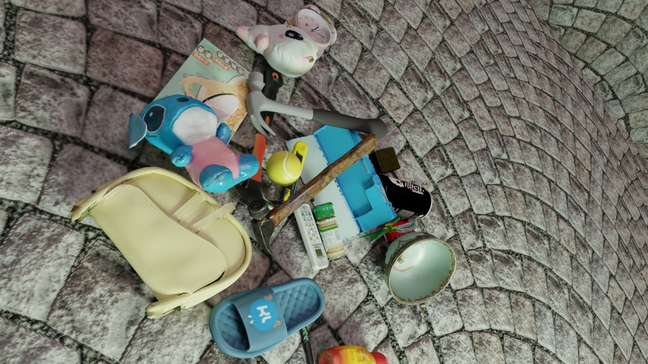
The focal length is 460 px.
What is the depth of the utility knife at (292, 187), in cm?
91.4
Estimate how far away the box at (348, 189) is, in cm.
96.5
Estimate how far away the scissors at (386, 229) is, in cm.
99.0
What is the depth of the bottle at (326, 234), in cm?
91.6
